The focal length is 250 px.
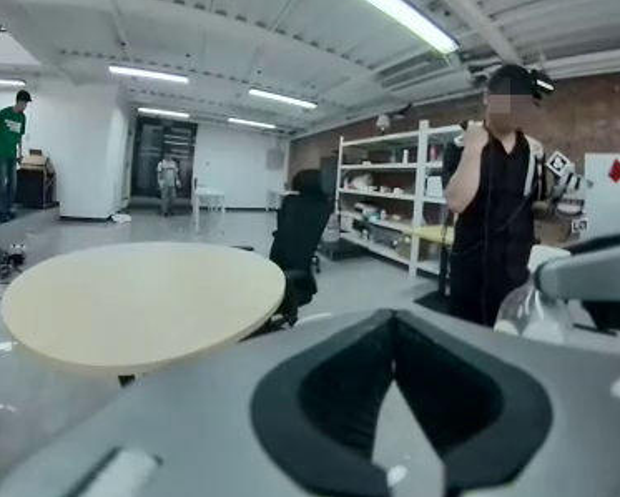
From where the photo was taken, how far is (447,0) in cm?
107.5

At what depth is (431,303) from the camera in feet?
7.044

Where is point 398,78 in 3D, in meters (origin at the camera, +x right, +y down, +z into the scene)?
(1.111, -2.323, 2.775)

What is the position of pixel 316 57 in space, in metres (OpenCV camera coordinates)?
(-0.046, -2.333, 2.586)

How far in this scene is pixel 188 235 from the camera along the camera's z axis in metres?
4.463

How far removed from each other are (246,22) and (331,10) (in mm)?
991

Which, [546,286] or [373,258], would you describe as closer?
[546,286]

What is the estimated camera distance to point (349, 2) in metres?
1.614

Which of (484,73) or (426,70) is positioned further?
(426,70)

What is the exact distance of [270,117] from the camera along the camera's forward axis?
5523 mm

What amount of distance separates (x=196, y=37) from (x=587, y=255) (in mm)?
3890

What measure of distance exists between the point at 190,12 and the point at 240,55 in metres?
1.173

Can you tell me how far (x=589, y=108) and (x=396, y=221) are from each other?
2746 mm

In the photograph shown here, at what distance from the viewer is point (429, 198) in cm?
256.0

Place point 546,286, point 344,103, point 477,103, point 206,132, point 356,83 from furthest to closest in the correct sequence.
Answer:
point 206,132, point 344,103, point 356,83, point 477,103, point 546,286

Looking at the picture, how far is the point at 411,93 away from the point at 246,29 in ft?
7.673

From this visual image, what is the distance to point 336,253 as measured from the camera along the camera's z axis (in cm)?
350.1

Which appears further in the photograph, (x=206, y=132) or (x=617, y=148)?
(x=206, y=132)

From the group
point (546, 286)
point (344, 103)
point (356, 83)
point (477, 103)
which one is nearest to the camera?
point (546, 286)

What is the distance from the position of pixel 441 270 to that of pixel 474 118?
6.657 ft

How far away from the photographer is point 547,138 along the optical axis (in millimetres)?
1654

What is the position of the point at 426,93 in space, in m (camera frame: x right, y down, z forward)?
(1.540, -2.145, 2.777)

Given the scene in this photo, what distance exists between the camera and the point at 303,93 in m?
4.293
